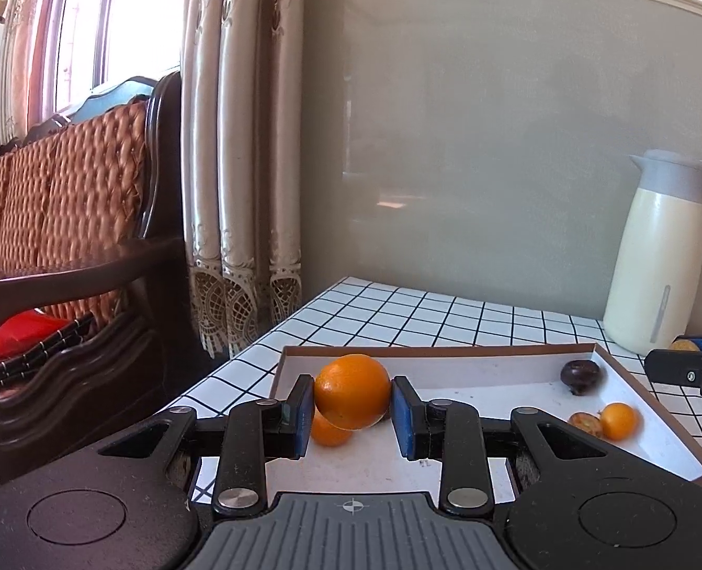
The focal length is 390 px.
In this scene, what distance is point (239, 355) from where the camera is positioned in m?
0.42

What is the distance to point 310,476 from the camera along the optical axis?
0.26 meters

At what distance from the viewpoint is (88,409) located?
0.54 metres

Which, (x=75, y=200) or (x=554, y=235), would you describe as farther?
(x=75, y=200)

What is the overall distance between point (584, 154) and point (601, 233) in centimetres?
12.7

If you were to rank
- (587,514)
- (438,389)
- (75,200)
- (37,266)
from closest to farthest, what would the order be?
(587,514)
(438,389)
(75,200)
(37,266)

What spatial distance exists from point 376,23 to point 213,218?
43.6 centimetres

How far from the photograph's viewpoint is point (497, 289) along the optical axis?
614 millimetres

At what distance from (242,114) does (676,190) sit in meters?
0.63

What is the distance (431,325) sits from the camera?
0.52m

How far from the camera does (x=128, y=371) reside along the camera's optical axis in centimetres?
62.3

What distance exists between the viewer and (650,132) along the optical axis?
439 mm

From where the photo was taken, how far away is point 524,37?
480 millimetres

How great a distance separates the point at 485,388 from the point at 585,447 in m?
0.31

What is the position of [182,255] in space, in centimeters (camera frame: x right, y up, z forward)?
(-31.6, 5.6, 68.7)

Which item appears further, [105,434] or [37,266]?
[37,266]

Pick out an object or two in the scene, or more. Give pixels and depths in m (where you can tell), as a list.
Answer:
- small orange (618,420): 0.271 m
- wooden sofa (66,254)
- white floor (493,402): 0.346 m

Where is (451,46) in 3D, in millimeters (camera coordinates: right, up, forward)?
(161, 386, 532)
